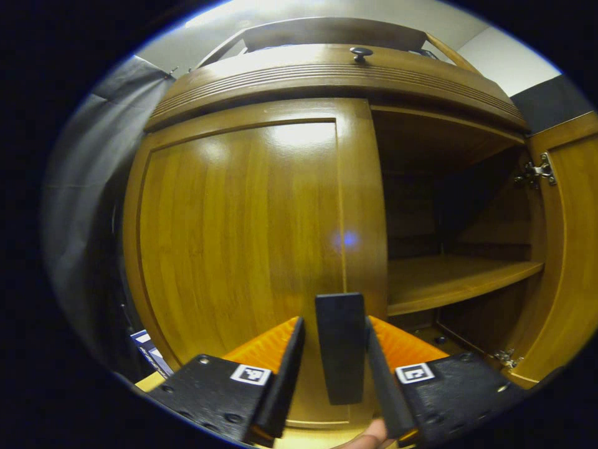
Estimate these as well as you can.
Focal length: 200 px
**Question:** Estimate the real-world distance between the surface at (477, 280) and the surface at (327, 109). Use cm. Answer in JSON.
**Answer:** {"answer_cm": 25.7}

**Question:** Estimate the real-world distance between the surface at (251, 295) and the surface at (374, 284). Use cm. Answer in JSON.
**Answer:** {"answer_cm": 9.4}

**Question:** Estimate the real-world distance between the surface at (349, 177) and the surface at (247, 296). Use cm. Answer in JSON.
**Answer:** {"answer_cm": 12.8}

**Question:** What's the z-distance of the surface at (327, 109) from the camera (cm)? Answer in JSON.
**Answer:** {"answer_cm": 14.4}

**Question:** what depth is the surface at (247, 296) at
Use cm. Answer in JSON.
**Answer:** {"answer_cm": 14.3}

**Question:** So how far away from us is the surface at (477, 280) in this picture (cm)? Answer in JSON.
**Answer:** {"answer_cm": 14.9}

